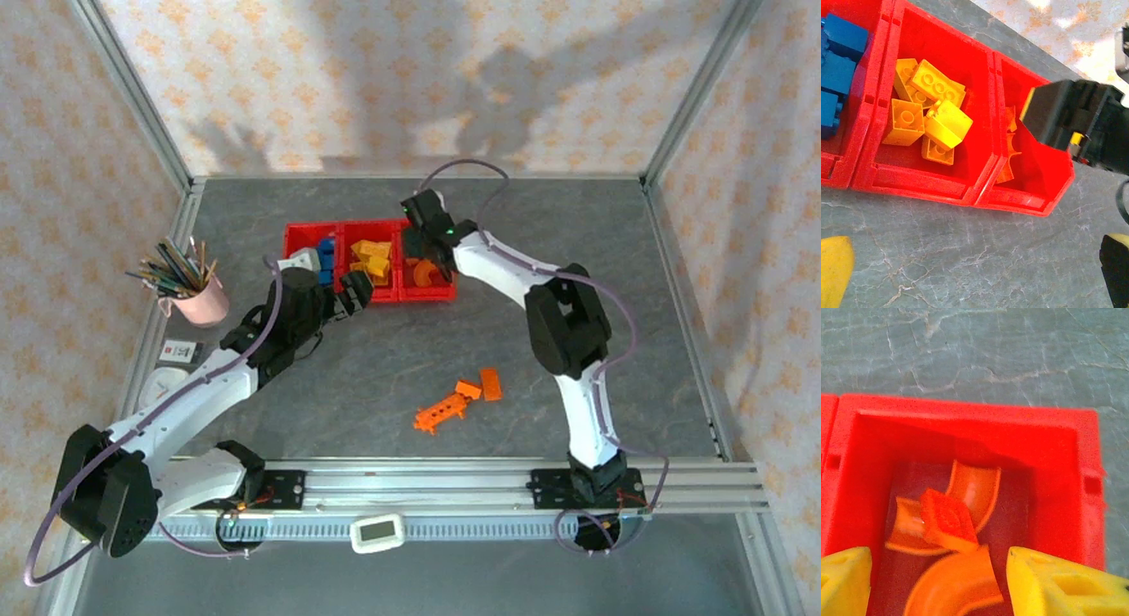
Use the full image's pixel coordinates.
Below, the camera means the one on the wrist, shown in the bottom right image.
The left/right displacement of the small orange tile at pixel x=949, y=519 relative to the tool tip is 5 mm right.
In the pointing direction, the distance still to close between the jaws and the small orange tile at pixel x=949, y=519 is 51 mm.
